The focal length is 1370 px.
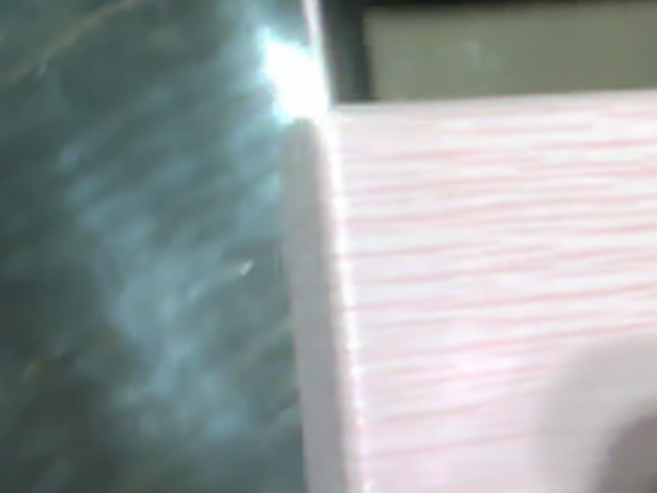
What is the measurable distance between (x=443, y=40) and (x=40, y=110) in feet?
0.338

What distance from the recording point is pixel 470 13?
35.6cm

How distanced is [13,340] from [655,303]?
0.723ft

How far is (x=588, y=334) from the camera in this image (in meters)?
0.180

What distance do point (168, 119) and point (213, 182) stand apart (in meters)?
0.020

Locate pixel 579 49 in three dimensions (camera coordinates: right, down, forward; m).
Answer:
(0.065, -0.052, 0.352)

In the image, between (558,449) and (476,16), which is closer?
(558,449)

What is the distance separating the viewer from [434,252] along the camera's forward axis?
0.590ft

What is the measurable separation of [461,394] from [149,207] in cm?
19.8

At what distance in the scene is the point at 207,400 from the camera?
35.9 cm

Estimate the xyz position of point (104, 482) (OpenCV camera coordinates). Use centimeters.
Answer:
(-5.4, 5.9, 36.0)

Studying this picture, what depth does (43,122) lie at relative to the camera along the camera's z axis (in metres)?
0.367

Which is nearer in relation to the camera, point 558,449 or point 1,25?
point 558,449

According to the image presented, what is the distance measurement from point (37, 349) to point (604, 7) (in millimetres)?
168

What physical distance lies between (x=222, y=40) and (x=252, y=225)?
1.90 inches

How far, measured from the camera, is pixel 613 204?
0.182 meters

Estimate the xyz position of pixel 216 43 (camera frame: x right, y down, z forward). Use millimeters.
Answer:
(-28, -52, 363)

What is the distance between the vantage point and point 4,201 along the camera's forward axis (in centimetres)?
36.7

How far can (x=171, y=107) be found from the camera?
0.364m

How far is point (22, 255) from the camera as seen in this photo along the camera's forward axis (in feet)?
1.199
